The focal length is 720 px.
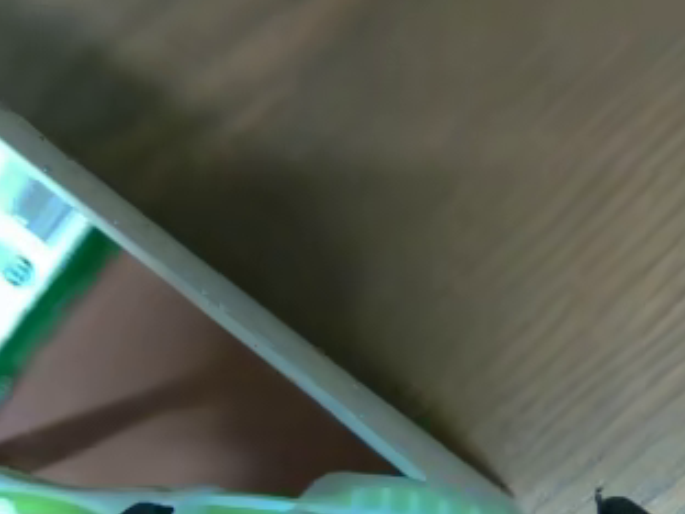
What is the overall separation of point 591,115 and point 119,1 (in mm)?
152

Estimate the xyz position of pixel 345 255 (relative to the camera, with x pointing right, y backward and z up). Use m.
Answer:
(0.001, -0.202, 0.000)

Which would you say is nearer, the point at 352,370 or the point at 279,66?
the point at 352,370

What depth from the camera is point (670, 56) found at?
19.9 cm

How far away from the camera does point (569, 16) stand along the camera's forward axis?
0.677ft

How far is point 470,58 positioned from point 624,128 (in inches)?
1.89

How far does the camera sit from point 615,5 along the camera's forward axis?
0.205m

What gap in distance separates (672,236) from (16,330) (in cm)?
17.5

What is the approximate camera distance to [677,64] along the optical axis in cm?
19.8

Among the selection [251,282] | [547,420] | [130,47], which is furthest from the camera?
[130,47]

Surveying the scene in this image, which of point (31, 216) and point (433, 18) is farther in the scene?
point (433, 18)

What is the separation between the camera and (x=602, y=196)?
193 millimetres

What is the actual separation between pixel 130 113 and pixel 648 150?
153mm

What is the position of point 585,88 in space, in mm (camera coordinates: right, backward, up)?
(69, -201, 47)

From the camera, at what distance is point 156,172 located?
219 millimetres

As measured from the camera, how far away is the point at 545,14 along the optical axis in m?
0.208

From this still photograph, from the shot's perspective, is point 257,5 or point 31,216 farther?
point 257,5

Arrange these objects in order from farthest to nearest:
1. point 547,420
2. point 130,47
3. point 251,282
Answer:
point 130,47 → point 251,282 → point 547,420

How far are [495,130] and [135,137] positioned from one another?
0.109 meters

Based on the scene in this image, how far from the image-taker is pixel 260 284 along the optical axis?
205mm

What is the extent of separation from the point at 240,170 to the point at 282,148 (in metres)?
0.014

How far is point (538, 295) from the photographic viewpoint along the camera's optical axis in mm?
190

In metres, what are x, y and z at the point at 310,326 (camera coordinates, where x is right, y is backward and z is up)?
(-0.009, -0.200, -0.019)
